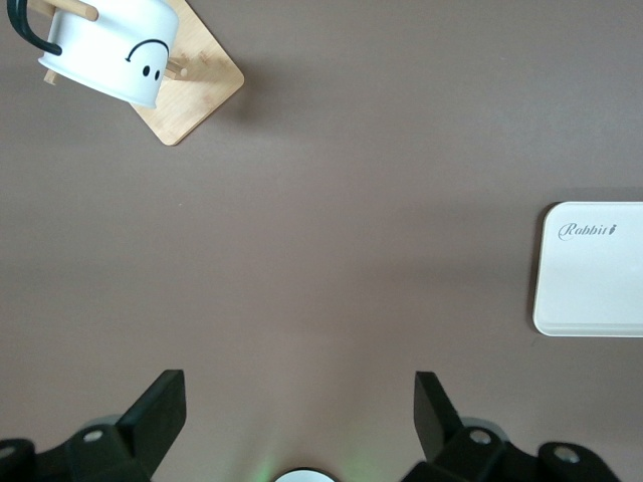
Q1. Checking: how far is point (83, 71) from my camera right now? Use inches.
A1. Approximately 12.2 inches.

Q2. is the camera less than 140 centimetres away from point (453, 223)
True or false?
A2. True.

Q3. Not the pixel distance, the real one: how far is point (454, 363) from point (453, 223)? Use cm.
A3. Approximately 24.1 centimetres.

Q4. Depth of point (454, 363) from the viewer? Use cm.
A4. Approximately 66.1 centimetres.

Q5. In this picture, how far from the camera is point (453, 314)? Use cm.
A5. Approximately 64.4 centimetres.

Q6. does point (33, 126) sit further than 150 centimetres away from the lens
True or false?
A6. False.

